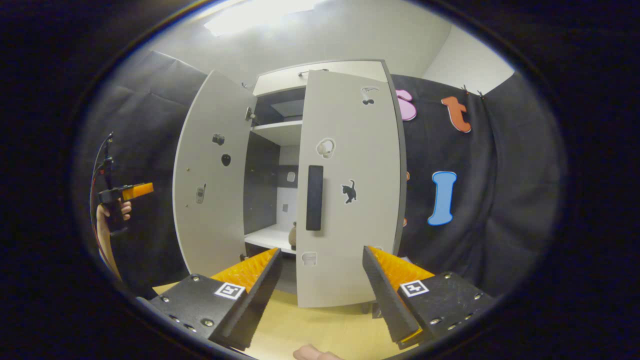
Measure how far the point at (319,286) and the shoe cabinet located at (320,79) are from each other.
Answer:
Going straight from the point at (319,286) to the shoe cabinet located at (320,79) covers 606 millimeters.
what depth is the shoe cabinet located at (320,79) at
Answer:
In camera coordinates, the shoe cabinet located at (320,79) has a depth of 335 millimeters.
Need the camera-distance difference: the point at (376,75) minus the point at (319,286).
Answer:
The depth gap between the point at (319,286) and the farther point at (376,75) is 86 millimeters.
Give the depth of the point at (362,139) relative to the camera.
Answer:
The point at (362,139) is at a depth of 357 millimeters.
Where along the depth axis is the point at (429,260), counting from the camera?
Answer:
Relative to the camera, the point at (429,260) sits at a depth of 653 millimeters.
